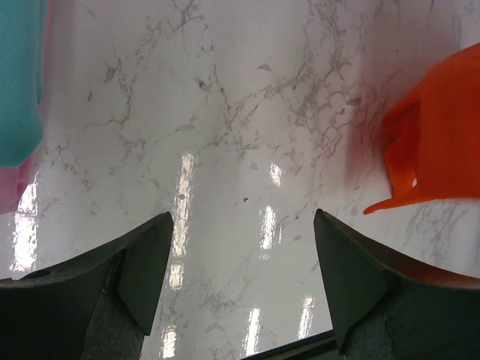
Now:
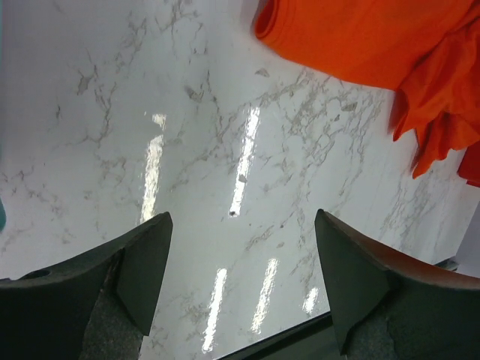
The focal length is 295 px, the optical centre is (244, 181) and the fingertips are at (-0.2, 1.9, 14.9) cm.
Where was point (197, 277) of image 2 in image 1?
[214, 263]
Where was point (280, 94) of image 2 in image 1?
[283, 87]
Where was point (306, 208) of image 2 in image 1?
[320, 200]
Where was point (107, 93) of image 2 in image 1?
[129, 82]
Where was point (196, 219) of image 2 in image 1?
[210, 202]
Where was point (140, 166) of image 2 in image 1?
[158, 148]
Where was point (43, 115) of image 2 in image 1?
[78, 98]
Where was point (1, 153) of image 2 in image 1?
[44, 129]
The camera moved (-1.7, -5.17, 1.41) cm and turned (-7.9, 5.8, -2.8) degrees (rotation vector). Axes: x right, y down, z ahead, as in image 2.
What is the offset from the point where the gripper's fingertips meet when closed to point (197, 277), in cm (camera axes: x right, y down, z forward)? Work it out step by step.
Same point in image 1: (214, 263)
Lens distortion: small
Without the rotation = (214, 263) rotated by (7.9, -5.8, 2.8) degrees = (182, 219)
Shift in y = 219 - 277 = -58 px
Pixels from centre = 219 - 181 = 38 px
Depth = (focal length · move down - pixels from centre · move ahead) / shift = (295 · (-5.17) - 38 · 1.41) / (-58) = (-1525.15 - 53.58) / (-58) = -1578.73 / (-58) = 27.2 cm
Right of the camera = (x - centre x) · depth / focal length = (197 - 244) · 27.2 / 295 = -4.3 cm
Down from the camera = (y - centre y) · depth / focal length = (277 - 181) · 27.2 / 295 = 8.9 cm
Offset = (right, down, depth) - fingertips = (-4.3, 8.9, 27.2) - (-0.2, 1.9, 14.9) = (-4.1, 7.0, 12.3) cm
Between the fingers? no
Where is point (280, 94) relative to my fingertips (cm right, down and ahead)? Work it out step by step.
Same point in image 1: (283, 87)
Lens distortion: small
Without the rotation = (283, 87) rotated by (7.9, -5.8, 2.8) degrees = (260, 42)
Shift in y = 42 - 94 = -52 px
Pixels from centre = 42 - 181 = -139 px
Depth = (focal length · move down - pixels from centre · move ahead) / shift = (295 · (-5.17) - (-139) · 1.41) / (-52) = (-1525.15 - (-195.99)) / (-52) = -1329.16 / (-52) = 25.6 cm
Right of the camera = (x - centre x) · depth / focal length = (280 - 244) · 25.6 / 295 = 3.1 cm
Down from the camera = (y - centre y) · depth / focal length = (94 - 181) · 25.6 / 295 = -7.5 cm
Offset = (right, down, depth) - fingertips = (3.1, -7.5, 25.6) - (-0.2, 1.9, 14.9) = (3.3, -9.4, 10.7) cm
Between the fingers? no
